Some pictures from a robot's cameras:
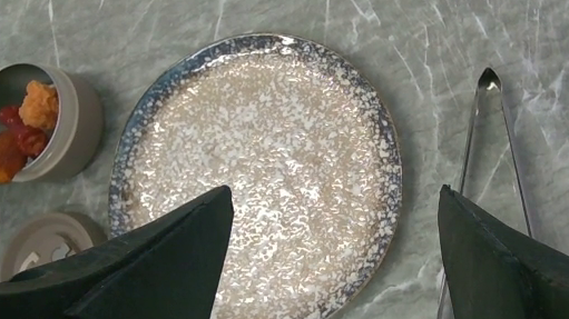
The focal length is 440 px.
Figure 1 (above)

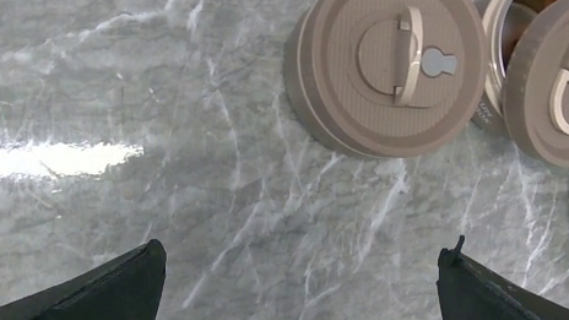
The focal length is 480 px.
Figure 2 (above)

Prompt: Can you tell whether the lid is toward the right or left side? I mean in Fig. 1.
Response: left

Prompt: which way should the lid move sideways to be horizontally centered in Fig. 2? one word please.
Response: left

